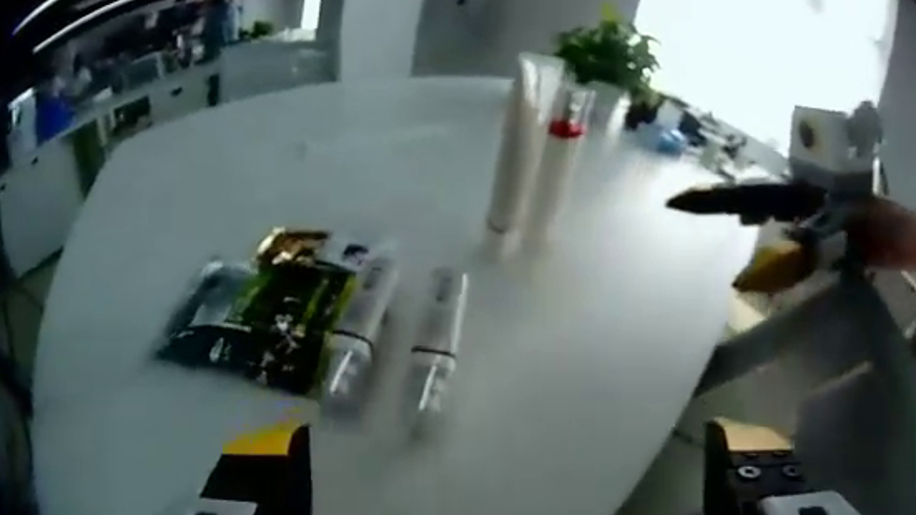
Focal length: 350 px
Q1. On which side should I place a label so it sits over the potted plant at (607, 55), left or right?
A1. right

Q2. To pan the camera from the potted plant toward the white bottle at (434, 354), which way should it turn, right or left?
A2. left

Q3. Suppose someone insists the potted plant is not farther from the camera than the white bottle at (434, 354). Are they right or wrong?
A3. wrong

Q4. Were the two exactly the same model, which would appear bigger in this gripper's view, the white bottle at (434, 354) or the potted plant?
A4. the white bottle

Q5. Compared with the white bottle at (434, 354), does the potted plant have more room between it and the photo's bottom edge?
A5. yes

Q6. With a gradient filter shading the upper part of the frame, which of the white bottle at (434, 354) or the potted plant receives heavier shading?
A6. the potted plant

